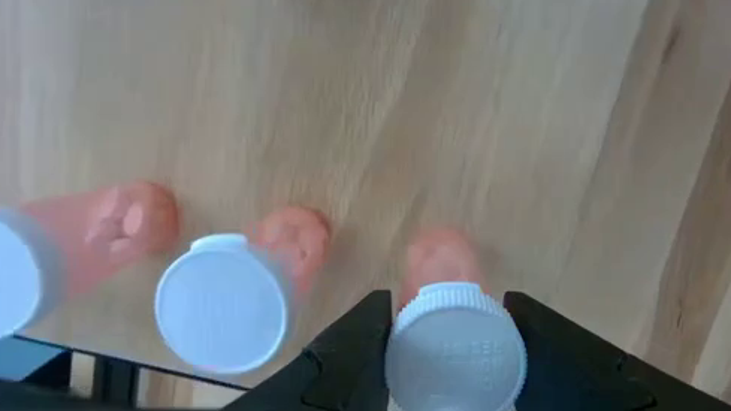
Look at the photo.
What's the depth to the white cap seen at column 452, row 360, in mm? 83 millimetres
What's the depth to point column 332, row 345, in mm? 76 millimetres
What's the depth to point column 224, row 369, in mm? 99 millimetres
What's the depth to point column 479, row 162, in mm? 141 millimetres
What's the depth to point column 100, row 133, in mm? 154 millimetres
